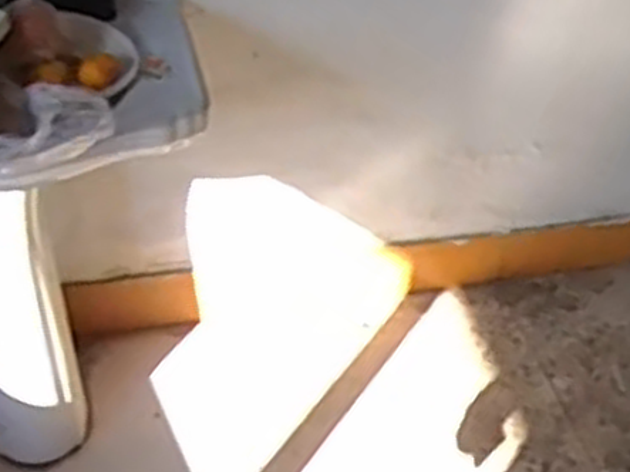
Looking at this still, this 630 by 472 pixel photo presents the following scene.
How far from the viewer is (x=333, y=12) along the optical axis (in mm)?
1915

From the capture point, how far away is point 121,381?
207.5cm

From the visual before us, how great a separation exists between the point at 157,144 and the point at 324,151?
663 mm

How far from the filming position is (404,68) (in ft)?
6.691

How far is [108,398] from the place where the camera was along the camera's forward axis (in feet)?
6.689

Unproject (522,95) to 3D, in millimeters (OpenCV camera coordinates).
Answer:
(419, -281, 2132)

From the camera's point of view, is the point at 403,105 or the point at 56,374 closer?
the point at 56,374

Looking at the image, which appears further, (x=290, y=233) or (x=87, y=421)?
(x=290, y=233)

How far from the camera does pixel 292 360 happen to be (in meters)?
2.179

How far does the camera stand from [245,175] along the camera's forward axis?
2.069 meters

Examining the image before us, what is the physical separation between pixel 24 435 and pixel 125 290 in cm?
36.1

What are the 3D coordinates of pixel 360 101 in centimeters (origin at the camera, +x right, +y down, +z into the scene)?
(8.9, -25.8, 205.8)

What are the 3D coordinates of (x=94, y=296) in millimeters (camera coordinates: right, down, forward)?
(-428, 119, 2084)

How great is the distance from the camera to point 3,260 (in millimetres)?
1683

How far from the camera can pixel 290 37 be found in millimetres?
1900

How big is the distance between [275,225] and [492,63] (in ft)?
1.765

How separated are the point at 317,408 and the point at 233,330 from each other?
0.266m

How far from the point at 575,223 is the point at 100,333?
1.052 metres

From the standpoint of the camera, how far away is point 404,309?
232.0cm

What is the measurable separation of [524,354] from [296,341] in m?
0.483

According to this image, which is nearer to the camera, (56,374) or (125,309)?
(56,374)
